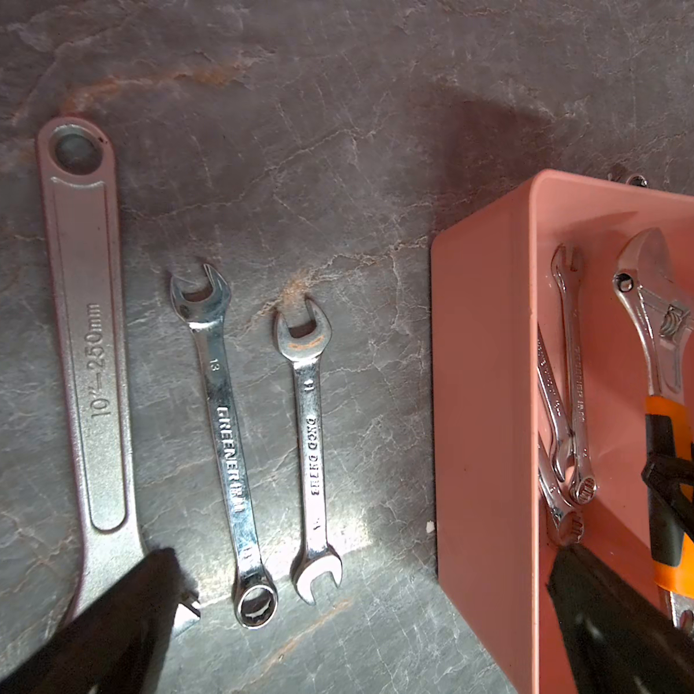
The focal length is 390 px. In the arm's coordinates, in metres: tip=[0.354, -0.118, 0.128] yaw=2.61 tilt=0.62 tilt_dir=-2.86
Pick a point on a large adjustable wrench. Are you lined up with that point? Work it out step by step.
Large adjustable wrench: pixel (86, 336)
Going straight down, the gripper lands at: (266, 443)
Offset right in the image: about -0.073 m
Offset up in the image: about 0.052 m
Image right, in the arm's axes = (cos(yaw), sin(yaw)) = (cos(2.61), sin(2.61)) = (-0.862, 0.507)
Image up, in the arm's axes = (-sin(yaw), cos(yaw)) = (-0.507, -0.862)
Move = offset right * image right + offset up * image up = -0.073 * (-0.862, 0.507) + 0.052 * (-0.507, -0.862) = (0.037, -0.082) m
Goal = tip + move = (0.354, -0.118) + (0.037, -0.082) = (0.391, -0.200) m
Length of the move = sqrt(0.037^2 + (-0.082)^2) = 0.090 m
Lined up (within 0.02 m)? 0.090 >= 0.02, so no
